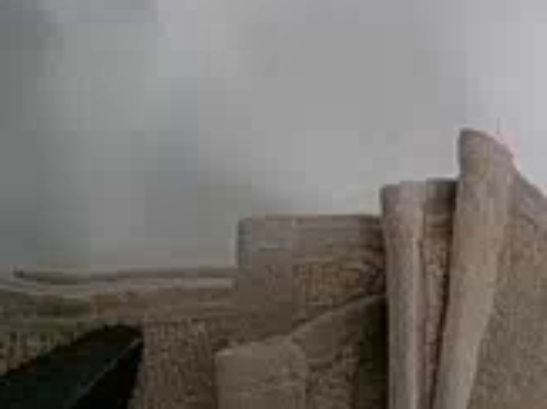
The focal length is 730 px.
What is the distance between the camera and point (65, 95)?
199 mm

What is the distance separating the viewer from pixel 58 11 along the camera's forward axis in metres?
0.197

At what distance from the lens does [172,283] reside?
0.222m

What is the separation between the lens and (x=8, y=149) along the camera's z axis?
0.627ft

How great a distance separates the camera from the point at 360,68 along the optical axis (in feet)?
0.876

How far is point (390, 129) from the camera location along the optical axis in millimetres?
279

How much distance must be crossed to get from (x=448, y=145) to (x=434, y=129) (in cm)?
1.1

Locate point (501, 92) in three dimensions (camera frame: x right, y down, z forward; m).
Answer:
(0.107, -0.053, 0.327)

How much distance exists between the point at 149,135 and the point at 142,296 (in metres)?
0.045

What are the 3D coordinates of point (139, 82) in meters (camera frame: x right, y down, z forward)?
(-0.036, -0.034, 0.212)

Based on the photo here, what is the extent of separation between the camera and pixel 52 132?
0.197 meters

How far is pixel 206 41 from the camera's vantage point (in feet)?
0.737

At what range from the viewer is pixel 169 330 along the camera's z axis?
0.223 meters

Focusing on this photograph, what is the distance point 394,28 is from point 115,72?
11.8 cm

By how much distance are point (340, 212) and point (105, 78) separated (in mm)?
96

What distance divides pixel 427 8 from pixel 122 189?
0.152 meters

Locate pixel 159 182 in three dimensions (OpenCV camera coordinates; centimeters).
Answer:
(-3.1, -0.7, 21.7)
